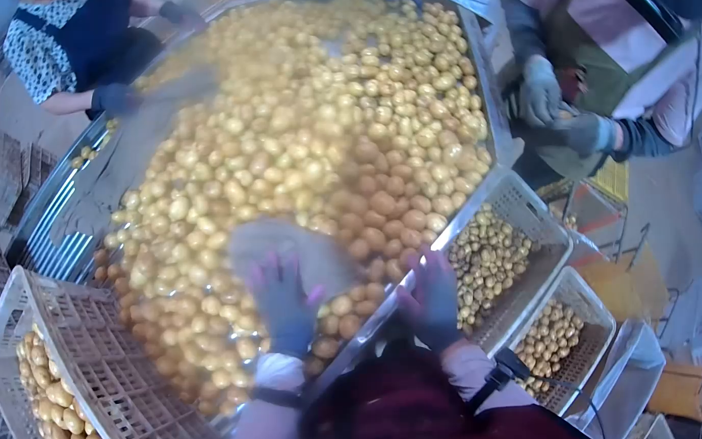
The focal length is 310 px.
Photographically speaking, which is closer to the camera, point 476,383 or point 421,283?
point 476,383

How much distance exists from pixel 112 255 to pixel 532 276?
1235mm

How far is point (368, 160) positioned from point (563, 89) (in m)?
0.442

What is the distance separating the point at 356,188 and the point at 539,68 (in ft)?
1.414

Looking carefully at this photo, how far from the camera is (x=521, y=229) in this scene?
997 mm

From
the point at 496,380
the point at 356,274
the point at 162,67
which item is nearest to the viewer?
the point at 496,380

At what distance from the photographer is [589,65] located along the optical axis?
16.45 inches

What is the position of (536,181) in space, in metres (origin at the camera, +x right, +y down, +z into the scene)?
(0.621, -0.124, 0.907)

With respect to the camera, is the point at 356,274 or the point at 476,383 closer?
the point at 476,383

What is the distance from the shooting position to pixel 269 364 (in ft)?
1.386

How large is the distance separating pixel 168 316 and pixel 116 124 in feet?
1.925

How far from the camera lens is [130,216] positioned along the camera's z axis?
58.1 centimetres

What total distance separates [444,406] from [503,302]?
0.565 m

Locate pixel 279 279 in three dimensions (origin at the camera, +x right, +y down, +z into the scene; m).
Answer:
(-0.118, 0.101, 0.507)

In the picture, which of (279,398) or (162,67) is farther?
(162,67)

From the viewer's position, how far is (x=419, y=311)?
18.64 inches

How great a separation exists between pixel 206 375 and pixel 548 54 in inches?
37.08

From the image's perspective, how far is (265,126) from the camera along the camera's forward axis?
2.143 feet

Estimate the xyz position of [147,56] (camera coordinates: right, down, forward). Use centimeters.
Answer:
(-60.3, -48.7, 69.7)

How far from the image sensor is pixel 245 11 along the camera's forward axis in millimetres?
779

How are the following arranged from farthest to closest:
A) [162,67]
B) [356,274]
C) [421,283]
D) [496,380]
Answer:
1. [162,67]
2. [356,274]
3. [421,283]
4. [496,380]

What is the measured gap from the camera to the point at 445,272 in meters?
0.497

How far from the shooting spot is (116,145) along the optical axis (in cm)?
67.6
